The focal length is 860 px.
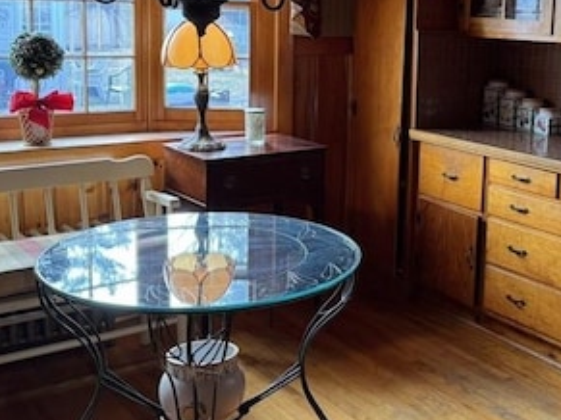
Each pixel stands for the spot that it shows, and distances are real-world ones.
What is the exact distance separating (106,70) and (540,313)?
2154mm

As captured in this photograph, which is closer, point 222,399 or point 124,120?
point 222,399

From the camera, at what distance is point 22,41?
11.7 feet

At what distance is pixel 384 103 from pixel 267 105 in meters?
0.58

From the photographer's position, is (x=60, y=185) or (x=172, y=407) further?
(x=60, y=185)

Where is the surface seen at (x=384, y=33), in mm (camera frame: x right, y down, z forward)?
(491, -833, 3979)

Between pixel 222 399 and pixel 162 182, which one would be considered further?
pixel 162 182

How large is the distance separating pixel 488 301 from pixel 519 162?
25.4 inches

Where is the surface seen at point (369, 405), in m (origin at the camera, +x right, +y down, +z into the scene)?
(0.32, 0.70, 3.15)

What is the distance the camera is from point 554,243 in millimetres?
3293

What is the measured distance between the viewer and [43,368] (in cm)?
350

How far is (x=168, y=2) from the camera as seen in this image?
239 centimetres

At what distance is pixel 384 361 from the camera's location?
3502 millimetres

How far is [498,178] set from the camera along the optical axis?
11.5 ft

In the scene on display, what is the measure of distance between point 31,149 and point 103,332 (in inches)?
31.5

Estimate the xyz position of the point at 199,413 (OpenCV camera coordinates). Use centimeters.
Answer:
(-21, 55, 241)

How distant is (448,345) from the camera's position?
3636mm

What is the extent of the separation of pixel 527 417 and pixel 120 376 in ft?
5.00

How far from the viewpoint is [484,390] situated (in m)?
3.25

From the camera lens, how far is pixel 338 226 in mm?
4484

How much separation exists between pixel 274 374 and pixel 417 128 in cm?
131
